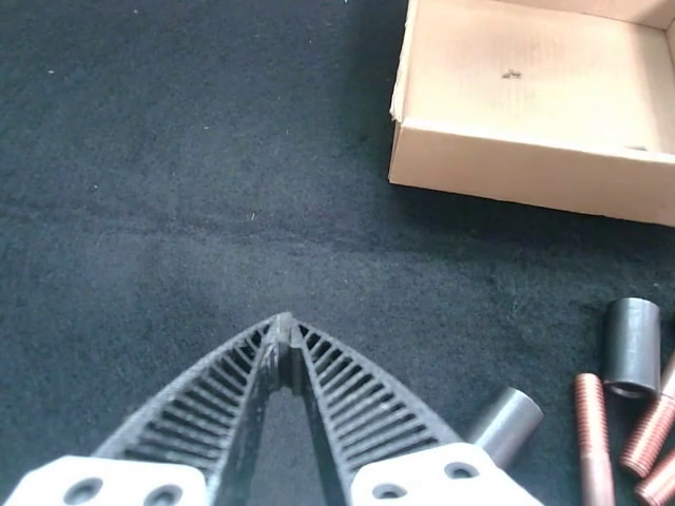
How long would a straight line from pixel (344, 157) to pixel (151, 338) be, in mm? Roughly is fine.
122
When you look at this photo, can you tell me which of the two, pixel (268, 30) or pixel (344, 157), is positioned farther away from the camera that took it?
pixel (268, 30)
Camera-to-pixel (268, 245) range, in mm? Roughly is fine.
212
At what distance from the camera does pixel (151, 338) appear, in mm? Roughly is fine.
190
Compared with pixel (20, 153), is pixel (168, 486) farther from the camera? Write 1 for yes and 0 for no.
0
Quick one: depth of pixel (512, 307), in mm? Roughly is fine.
200
